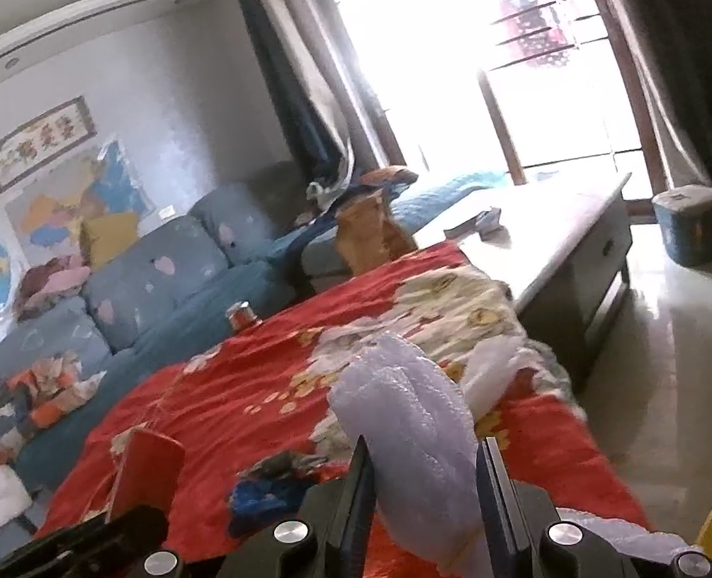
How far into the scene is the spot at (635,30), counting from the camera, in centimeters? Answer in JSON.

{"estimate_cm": 121.2}

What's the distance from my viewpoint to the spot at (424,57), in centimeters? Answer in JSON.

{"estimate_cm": 237.3}

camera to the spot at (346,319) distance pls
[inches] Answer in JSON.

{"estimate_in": 26.1}

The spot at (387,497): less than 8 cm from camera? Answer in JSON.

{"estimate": false}

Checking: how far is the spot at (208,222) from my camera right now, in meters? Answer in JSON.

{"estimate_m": 2.877}

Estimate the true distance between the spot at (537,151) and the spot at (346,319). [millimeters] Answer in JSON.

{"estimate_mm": 2049}

